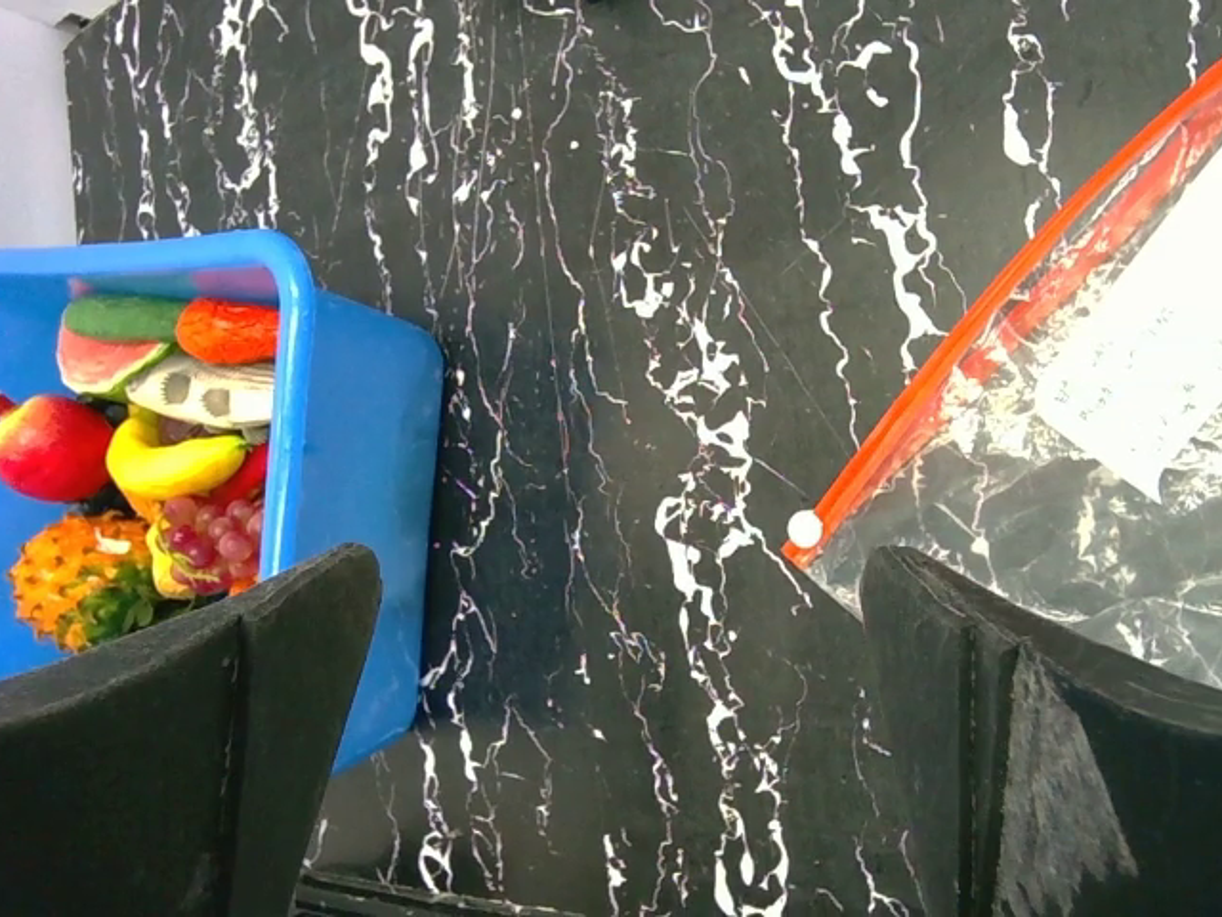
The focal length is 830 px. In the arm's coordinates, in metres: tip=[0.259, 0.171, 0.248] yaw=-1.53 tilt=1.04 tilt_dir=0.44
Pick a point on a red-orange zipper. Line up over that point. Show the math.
Red-orange zipper: pixel (1200, 115)
Where the gripper would land: (942, 522)
Error right in the picture ≈ 0.096 m
Error up in the picture ≈ 0.144 m
Picture right, in the arm's axes = (cos(yaw), sin(yaw)) = (cos(-1.53), sin(-1.53)) = (0.041, -0.999)
Picture up, in the arm's axes = (-sin(yaw), cos(yaw)) = (0.999, 0.041)
Move = error right × picture right + error up × picture up = 0.096 × (0.041, -0.999) + 0.144 × (0.999, 0.041) = (0.148, -0.090) m
New position = tip + move = (0.259, 0.171) + (0.148, -0.090) = (0.407, 0.081) m
Distance to move = √(0.148² + (-0.090)²) = 0.173 m
Lined up before the move (within 0.02 m)? 0.173 ≥ 0.02, so no
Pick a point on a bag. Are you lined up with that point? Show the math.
Bag: pixel (1165, 449)
Where the gripper would land: (942, 522)
Error right in the picture ≈ 0.082 m
Error up in the picture ≈ 0.028 m
Picture right, in the arm's axes = (cos(yaw), sin(yaw)) = (cos(-1.53), sin(-1.53)) = (0.041, -0.999)
Picture up, in the arm's axes = (-sin(yaw), cos(yaw)) = (0.999, 0.041)
Move = error right × picture right + error up × picture up = 0.082 × (0.041, -0.999) + 0.028 × (0.999, 0.041) = (0.031, -0.081) m
New position = tip + move = (0.259, 0.171) + (0.031, -0.081) = (0.290, 0.090) m
Distance to move = √(0.031² + (-0.081)²) = 0.087 m
Lined up (within 0.02 m)? 0.087 ≥ 0.02, so no
